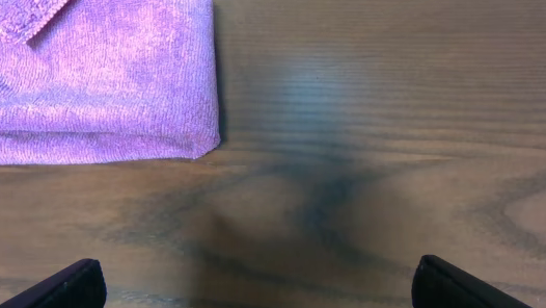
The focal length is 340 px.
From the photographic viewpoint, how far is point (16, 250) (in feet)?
0.61

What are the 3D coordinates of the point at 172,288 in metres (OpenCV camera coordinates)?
(-0.055, 0.074, 0.182)

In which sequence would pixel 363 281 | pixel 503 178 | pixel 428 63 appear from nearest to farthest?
pixel 363 281 → pixel 503 178 → pixel 428 63

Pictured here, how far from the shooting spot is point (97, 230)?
0.19 m

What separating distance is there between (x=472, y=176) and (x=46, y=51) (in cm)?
27.7

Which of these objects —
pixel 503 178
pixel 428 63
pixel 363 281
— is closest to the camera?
pixel 363 281

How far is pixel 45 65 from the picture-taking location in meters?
0.20

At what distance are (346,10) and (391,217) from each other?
0.17 metres

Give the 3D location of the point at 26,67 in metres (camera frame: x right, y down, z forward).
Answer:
(-0.154, -0.054, 0.200)

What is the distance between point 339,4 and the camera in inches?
10.69

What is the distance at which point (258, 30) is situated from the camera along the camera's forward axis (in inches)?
10.15

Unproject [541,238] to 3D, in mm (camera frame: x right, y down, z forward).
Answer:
(154, 49, 201)

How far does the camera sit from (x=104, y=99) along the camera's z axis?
190 millimetres

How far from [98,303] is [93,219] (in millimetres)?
119

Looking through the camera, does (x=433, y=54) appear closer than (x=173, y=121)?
No

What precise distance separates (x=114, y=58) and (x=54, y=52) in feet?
0.13

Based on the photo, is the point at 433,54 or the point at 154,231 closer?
the point at 154,231

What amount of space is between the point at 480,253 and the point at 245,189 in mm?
139

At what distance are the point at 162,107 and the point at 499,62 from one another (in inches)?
9.44

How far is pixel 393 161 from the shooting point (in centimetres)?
21.8

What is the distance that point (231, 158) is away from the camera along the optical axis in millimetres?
214

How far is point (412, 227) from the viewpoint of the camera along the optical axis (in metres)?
0.20
